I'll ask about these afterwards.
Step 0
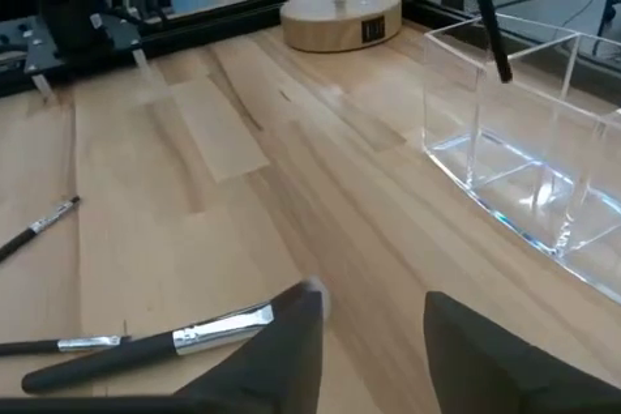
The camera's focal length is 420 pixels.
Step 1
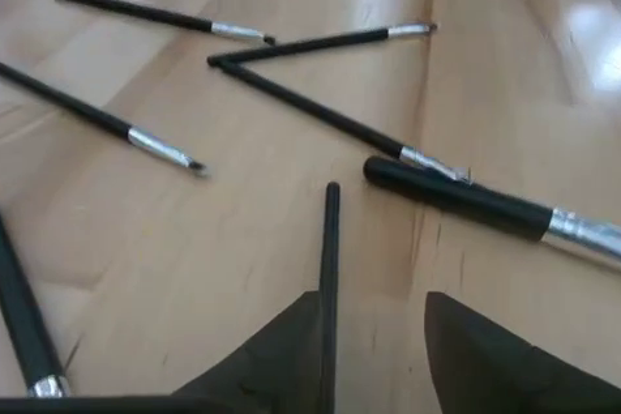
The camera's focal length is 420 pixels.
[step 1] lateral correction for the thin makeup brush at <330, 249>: Left
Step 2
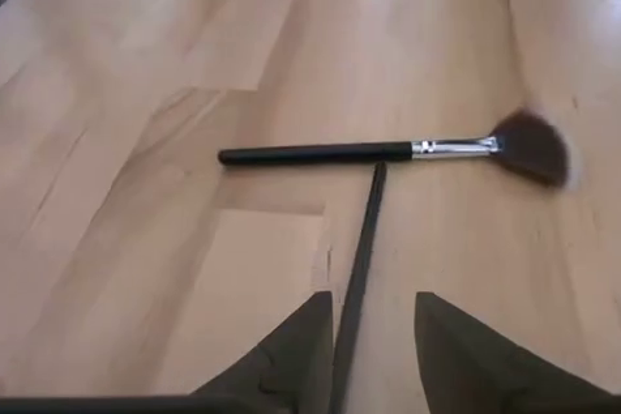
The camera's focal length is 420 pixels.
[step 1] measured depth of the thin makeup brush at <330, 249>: 141mm
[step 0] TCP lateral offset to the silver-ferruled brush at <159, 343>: 91mm left
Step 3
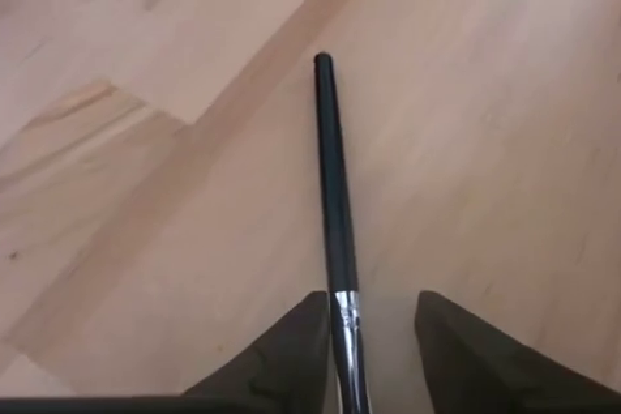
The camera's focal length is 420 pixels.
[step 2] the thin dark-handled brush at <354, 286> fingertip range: 38mm
